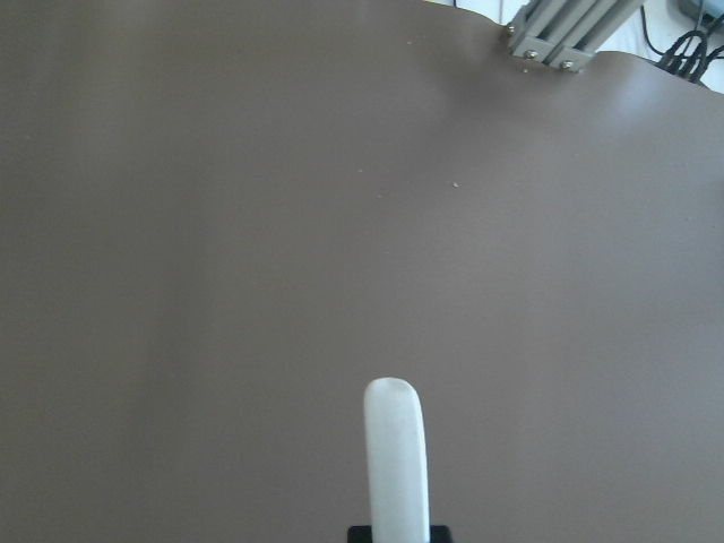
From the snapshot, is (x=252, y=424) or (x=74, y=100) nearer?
(x=252, y=424)

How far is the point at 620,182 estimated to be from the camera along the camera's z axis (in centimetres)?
42.5

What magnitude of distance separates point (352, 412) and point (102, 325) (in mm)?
157

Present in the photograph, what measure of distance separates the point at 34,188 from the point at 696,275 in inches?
18.86

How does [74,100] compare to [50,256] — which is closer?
[50,256]

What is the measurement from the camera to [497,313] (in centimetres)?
36.9

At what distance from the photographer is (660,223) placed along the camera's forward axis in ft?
1.39

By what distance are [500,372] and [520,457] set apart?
0.183 feet

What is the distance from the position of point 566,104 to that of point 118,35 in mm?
344

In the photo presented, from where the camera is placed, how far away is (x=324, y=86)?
0.39 m

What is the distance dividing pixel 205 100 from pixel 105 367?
0.19 meters

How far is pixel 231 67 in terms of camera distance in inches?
14.66

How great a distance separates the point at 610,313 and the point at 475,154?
15.6 centimetres

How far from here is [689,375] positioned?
392 mm

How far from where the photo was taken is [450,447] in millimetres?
336

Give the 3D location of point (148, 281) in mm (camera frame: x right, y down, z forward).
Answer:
(-130, 4, 321)

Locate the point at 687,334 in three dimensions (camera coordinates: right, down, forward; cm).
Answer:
(24.8, 4.6, 40.1)

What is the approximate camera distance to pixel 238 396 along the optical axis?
315 mm

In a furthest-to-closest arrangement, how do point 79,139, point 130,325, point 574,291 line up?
point 574,291 → point 79,139 → point 130,325

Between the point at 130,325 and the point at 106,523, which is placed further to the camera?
the point at 130,325

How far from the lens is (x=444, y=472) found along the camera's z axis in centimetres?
33.0

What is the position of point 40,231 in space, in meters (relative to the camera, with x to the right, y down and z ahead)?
(-0.193, -0.026, 0.314)

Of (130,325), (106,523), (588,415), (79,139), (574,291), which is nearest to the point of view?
(106,523)
